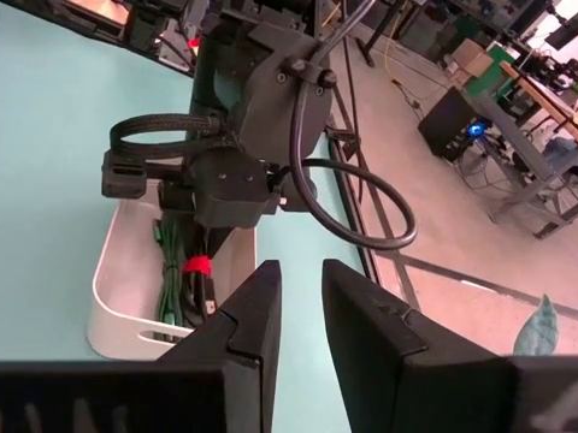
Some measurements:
Which has the lower depth value, the spot at pixel 42,224 or the spot at pixel 485,75?

spot at pixel 42,224

Depth reading at the spot at pixel 117,93? Give it in centimetres. Number only.

52.0

If I'm looking through this camera, how far away is the spot at pixel 19,297? Give it in centimetres. Number only.

30.4

Judge whether the spot at pixel 491,124 lies more than 530 cm away from the camera. Yes or no?

No.

What depth does the camera see the spot at pixel 568,220 at? Give it in centimetres. Number only.

315.3

Tell me the distance between the camera and the spot at pixel 172,296. Give it in centimetres. Number only.

36.8

